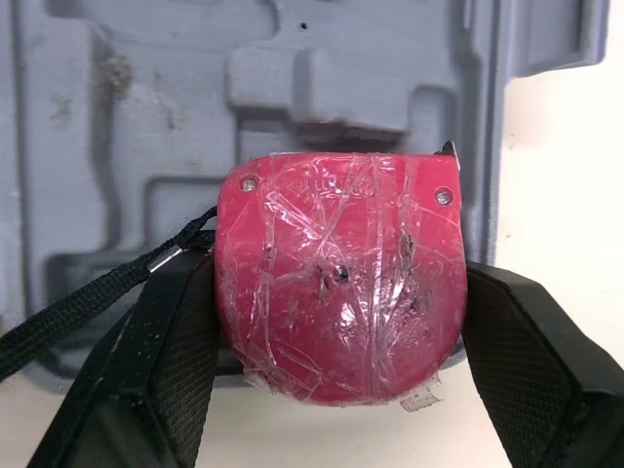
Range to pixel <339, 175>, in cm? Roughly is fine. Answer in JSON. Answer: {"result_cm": 9}
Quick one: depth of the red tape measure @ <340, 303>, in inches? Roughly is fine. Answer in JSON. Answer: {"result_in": 3}
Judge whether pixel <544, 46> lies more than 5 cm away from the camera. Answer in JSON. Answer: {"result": true}
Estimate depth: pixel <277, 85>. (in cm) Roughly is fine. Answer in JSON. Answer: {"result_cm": 10}
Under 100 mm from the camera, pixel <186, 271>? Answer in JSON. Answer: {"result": true}
